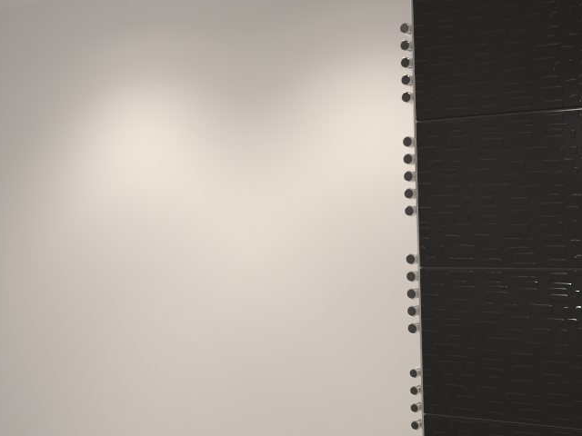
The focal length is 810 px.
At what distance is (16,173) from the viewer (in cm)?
388

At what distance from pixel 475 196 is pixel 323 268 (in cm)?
158

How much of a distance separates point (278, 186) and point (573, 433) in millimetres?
1880

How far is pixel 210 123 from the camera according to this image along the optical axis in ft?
10.8

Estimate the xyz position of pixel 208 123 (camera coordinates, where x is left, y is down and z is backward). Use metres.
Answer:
(0.33, -0.38, -3.28)

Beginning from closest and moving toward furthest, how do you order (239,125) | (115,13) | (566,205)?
(566,205) < (239,125) < (115,13)

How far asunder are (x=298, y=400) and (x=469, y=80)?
1.89 m

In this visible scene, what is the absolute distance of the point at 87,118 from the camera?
143 inches

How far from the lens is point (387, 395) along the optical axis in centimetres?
288

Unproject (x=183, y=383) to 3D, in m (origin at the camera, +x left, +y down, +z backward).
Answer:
(0.44, 0.69, -3.37)

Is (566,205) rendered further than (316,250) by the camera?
No

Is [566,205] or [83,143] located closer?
[566,205]

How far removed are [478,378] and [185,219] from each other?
2.06 m

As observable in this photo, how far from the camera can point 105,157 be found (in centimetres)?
358

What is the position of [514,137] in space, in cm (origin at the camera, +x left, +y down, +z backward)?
(-40, -14, -143)

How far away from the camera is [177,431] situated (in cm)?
339

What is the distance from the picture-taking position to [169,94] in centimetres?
339

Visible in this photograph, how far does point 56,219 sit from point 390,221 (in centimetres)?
167

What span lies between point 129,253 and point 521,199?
2.37 meters

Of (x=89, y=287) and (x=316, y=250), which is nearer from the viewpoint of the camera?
(x=316, y=250)

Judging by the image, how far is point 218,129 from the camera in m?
3.26

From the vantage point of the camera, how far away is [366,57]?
2905 millimetres

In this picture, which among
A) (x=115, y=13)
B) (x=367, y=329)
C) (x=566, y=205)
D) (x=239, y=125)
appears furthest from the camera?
(x=115, y=13)
